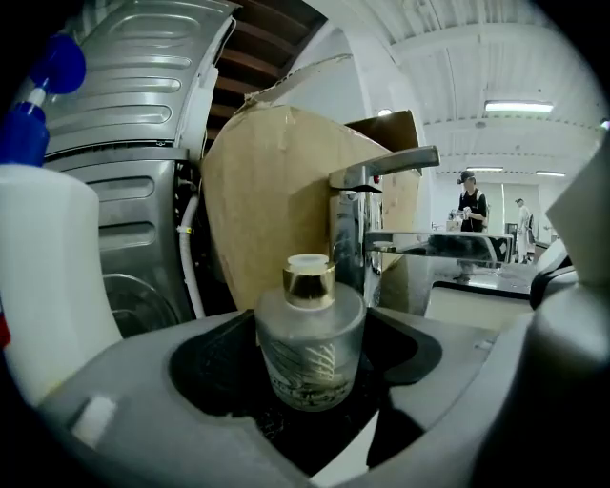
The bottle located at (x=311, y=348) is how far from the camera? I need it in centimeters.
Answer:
about 5.3 cm
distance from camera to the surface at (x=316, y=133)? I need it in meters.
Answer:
about 0.120 m
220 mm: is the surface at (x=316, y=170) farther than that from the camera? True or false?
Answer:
false
